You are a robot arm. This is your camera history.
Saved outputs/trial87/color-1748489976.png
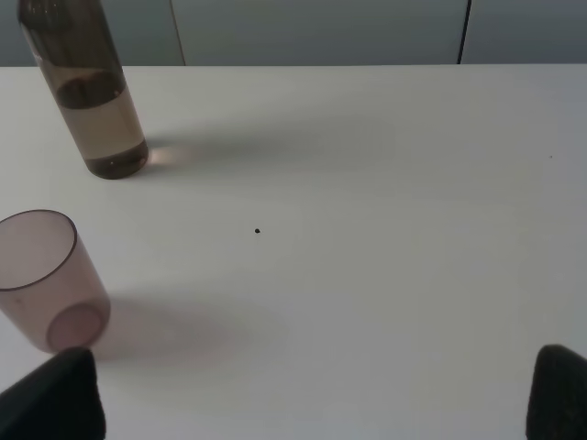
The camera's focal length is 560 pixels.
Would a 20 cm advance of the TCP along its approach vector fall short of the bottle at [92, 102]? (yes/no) Yes
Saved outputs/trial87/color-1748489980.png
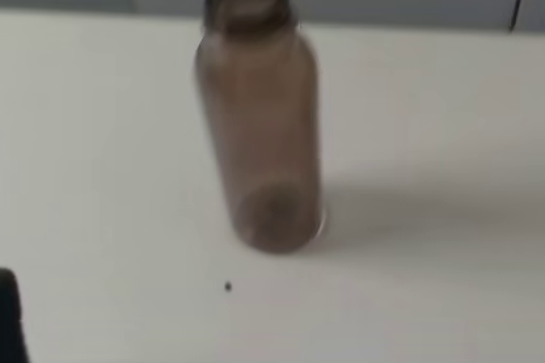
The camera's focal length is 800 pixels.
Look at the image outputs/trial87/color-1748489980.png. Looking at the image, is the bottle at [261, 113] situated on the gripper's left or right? Left
